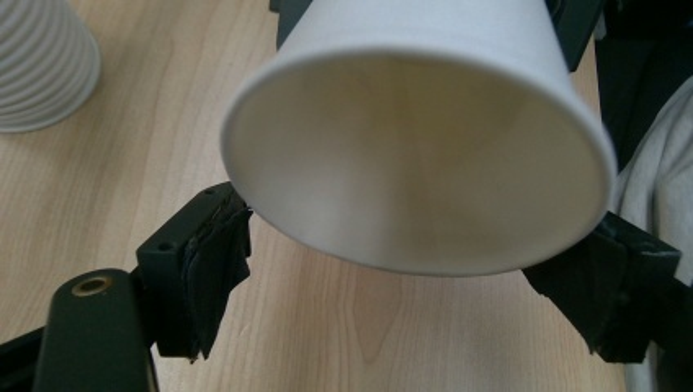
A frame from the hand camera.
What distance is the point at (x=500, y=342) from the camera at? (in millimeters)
169 mm

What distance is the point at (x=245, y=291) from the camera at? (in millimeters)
162 mm

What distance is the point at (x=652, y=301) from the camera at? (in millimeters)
61 mm

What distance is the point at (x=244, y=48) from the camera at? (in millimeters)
199 mm

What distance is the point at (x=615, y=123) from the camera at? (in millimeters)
228 mm

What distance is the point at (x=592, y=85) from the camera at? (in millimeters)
222 mm

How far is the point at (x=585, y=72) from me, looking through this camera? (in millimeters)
225 mm

